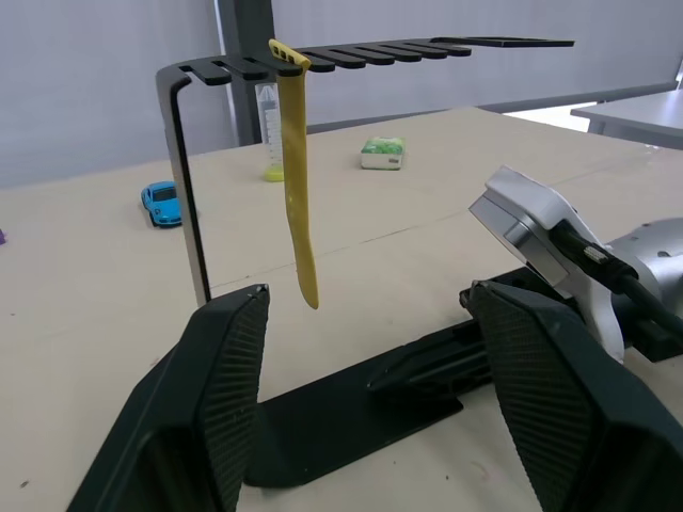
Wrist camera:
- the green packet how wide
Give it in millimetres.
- Roughly 59 millimeters.
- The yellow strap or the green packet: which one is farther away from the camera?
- The green packet, by depth.
